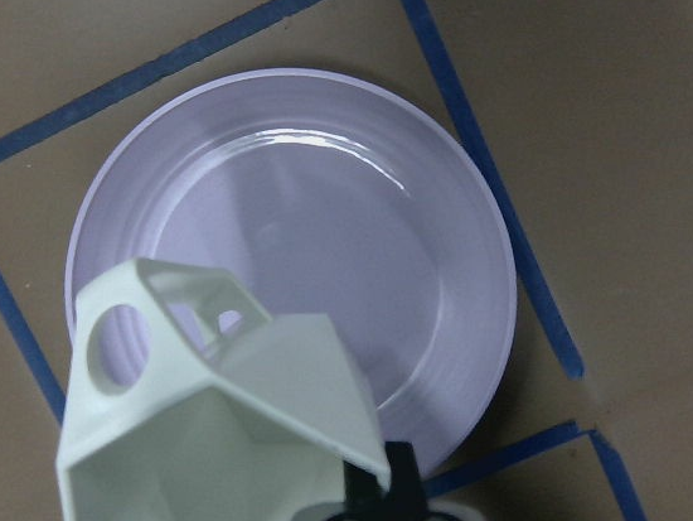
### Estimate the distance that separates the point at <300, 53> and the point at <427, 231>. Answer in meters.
Somewhere around 0.098 meters.

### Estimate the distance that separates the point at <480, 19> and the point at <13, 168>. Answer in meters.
Somewhere around 0.225 meters.

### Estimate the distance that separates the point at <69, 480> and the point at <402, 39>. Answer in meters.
Somewhere around 0.212 meters.

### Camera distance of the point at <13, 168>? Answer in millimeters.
Approximately 271 millimeters.

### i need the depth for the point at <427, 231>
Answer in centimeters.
The point at <427, 231> sits about 26.5 centimeters away.

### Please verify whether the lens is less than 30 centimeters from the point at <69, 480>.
Yep.

